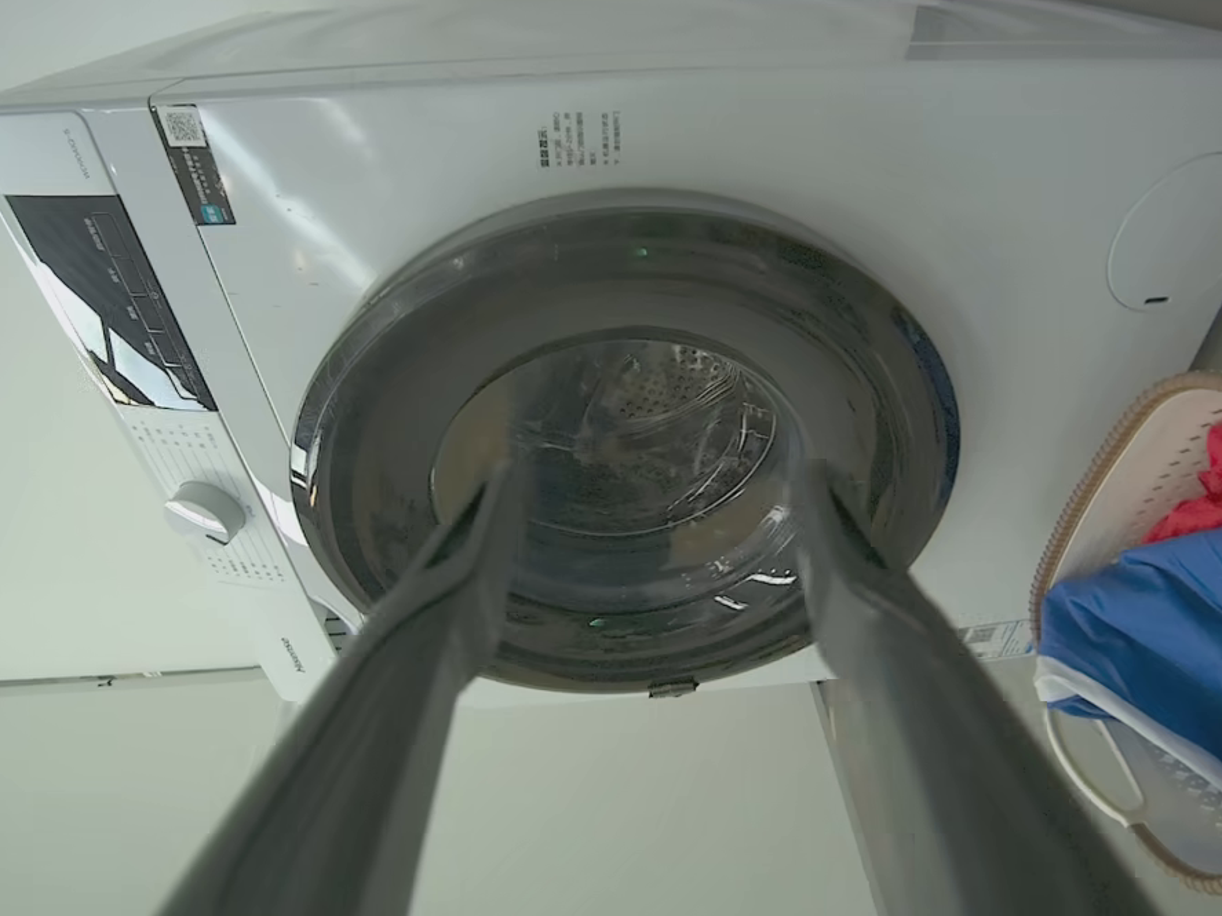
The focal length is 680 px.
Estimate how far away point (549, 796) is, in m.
1.341
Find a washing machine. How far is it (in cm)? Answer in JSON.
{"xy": [641, 243], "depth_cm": 37.2}
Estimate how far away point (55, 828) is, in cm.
128.4
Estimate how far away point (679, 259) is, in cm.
38.0
